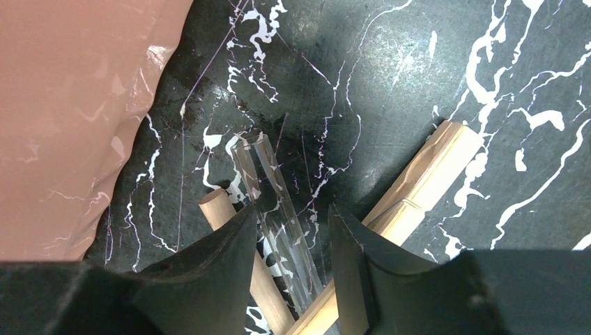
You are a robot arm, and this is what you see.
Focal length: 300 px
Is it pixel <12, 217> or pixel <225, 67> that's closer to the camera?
pixel <225, 67>

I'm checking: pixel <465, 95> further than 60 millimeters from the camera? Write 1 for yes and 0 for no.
1

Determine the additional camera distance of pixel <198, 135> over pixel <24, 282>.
117 millimeters

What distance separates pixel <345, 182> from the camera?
151 millimeters

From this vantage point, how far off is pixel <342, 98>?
137 millimeters

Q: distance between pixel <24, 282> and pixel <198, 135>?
122 millimeters

